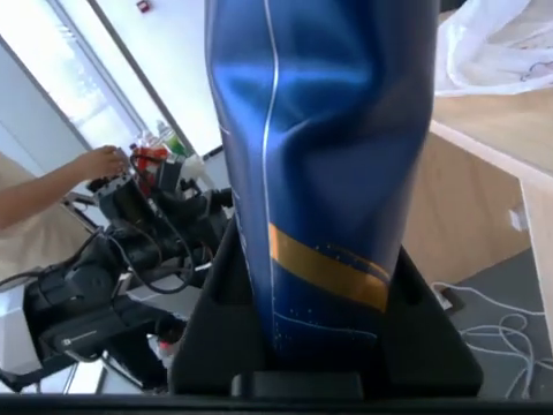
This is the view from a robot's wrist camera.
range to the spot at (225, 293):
8.4 cm
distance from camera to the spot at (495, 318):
121.6 cm
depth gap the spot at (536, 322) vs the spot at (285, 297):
106.3 cm
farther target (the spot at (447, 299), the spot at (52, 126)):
the spot at (52, 126)
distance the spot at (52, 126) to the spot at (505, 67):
327.7 cm
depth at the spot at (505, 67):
42.3 cm
